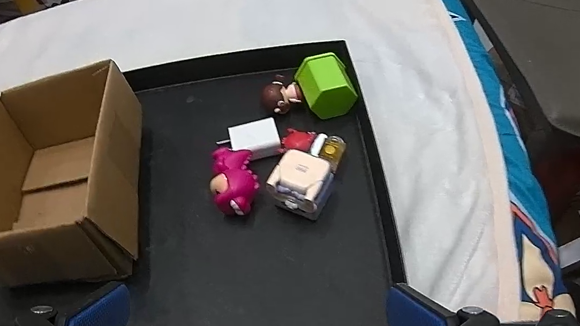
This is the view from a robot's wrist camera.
To move the green block at pixel (323, 81) onto the spot where the pink toy at pixel (234, 185) is, which way and how far in camera left/right, up/down and forward/back? (Unit: cm) Count right and up and forward as positive. Answer in JSON. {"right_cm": -8.6, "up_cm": -10.4, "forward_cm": -3.7}
Considering the gripper fingers open to 3 centimetres, is the green block at pixel (323, 81) too wide to fit between them? Answer in JSON. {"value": true}
Is the pink toy narrower than a width of 2 centimetres? Answer in JSON. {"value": false}
Quick one: in the image, is the black tray at pixel (272, 289) down or up from the green block at pixel (323, 81)? Answer in JSON. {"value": "down"}
